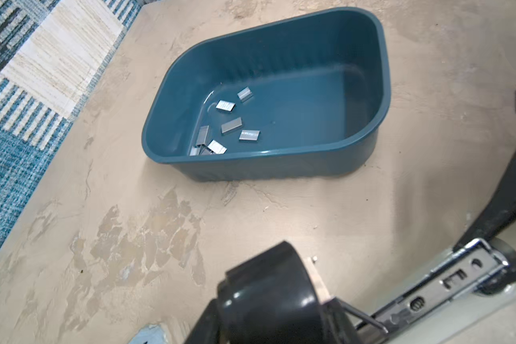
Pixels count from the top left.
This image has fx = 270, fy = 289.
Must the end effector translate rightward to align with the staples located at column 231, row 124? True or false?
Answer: false
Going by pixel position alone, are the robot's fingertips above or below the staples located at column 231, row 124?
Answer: below
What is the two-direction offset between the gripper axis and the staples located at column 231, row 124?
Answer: 4.7 centimetres to the left, 2.4 centimetres down
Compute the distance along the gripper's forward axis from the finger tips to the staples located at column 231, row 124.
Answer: 25.1 centimetres
